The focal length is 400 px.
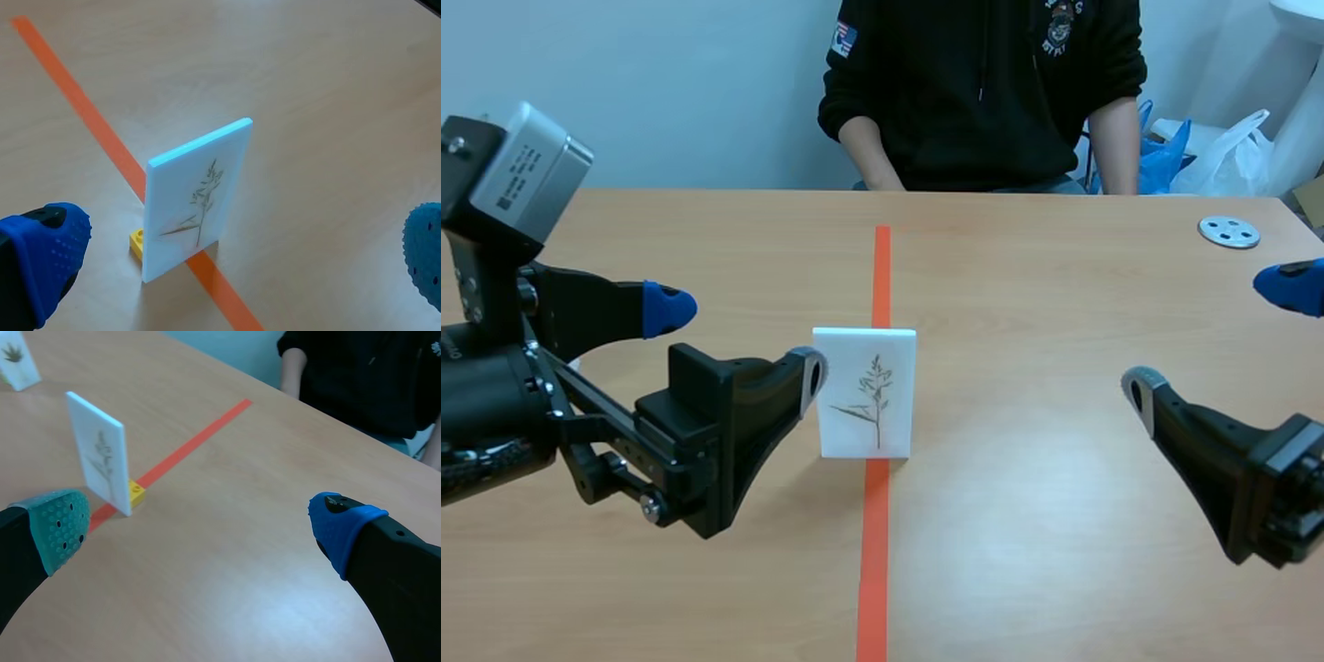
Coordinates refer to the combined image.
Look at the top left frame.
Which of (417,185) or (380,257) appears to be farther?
(417,185)

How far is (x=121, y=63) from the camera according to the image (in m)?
0.455

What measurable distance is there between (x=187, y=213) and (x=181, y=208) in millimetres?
11

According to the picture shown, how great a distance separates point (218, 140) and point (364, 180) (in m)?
0.234

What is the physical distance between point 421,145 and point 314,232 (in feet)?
0.622

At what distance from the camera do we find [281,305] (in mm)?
317

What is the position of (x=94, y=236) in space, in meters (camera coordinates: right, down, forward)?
(-0.105, 0.059, 0.327)

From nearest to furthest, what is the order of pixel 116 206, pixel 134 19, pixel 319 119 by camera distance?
pixel 116 206
pixel 319 119
pixel 134 19

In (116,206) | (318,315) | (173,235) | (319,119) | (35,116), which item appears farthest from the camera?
(319,119)

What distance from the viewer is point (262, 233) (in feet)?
1.163

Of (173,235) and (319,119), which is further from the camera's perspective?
(319,119)

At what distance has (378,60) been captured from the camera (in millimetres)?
541

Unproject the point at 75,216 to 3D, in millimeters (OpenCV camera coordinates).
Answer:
(-37, 13, 99)

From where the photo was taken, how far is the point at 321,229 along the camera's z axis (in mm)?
368

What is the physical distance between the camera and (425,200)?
1.347 ft

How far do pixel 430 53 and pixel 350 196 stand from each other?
302mm

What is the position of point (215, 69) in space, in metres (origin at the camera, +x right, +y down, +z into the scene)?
(-0.007, -0.111, 0.474)

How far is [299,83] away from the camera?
1.591 ft

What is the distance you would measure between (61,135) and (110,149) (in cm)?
4.9

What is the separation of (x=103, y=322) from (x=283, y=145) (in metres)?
0.245

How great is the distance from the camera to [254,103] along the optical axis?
45.2 cm

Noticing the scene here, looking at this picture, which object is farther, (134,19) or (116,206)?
(134,19)

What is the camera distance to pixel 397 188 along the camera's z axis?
413 millimetres
